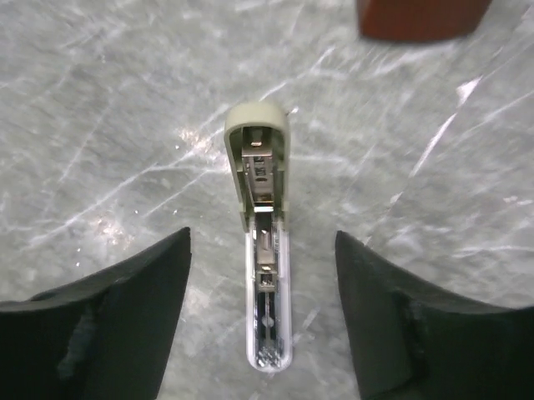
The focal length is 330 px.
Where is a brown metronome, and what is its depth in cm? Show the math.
Position in the image: (386, 20)
Opposite edges: (359, 20), (480, 20)
Size in pixels = 480 − 359 = 121 px
Physical size ≈ 9.0 cm
Distance = focal length × physical size ÷ size in pixels = 330 × 9.0 ÷ 121 = 24.5 cm
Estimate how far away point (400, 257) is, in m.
0.236
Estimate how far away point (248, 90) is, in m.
0.260
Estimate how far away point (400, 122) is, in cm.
25.3
